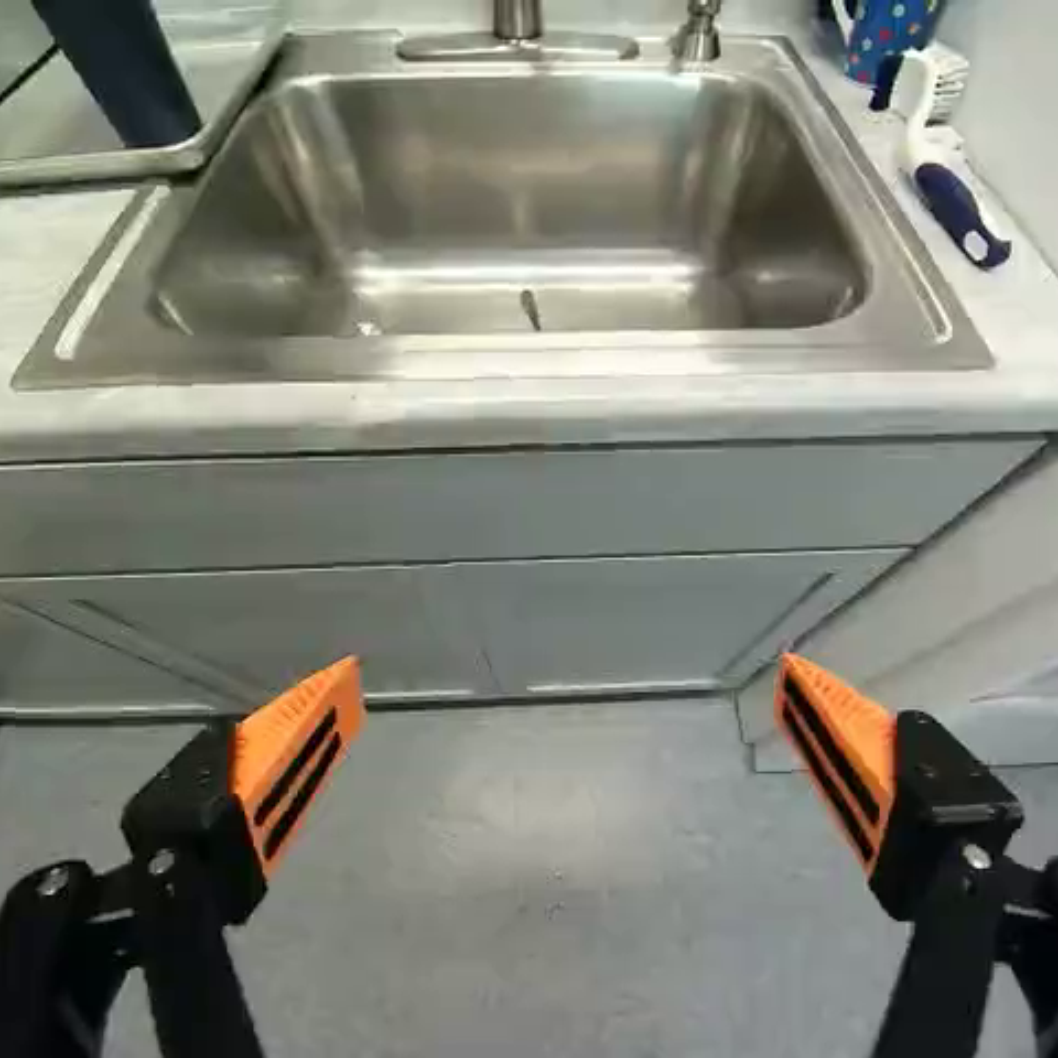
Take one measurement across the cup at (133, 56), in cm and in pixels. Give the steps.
Physical span: about 7.4 cm
Edges: (84, 85), (164, 39)
Span in the image = sqrt((164 - 84)^2 + (85 - 39)^2) = 92 px
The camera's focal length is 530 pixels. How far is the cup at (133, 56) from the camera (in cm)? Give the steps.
Distance from the camera = focal length * physical span / span in the image = 530 * 7.4 / 92 = 42.6 cm
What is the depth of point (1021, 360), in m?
0.341
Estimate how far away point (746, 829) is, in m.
0.976
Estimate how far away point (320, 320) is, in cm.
57.1
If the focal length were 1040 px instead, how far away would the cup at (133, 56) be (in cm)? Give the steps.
Distance from the camera = focal length * physical span / span in the image = 1040 * 7.4 / 92 = 83.7 cm
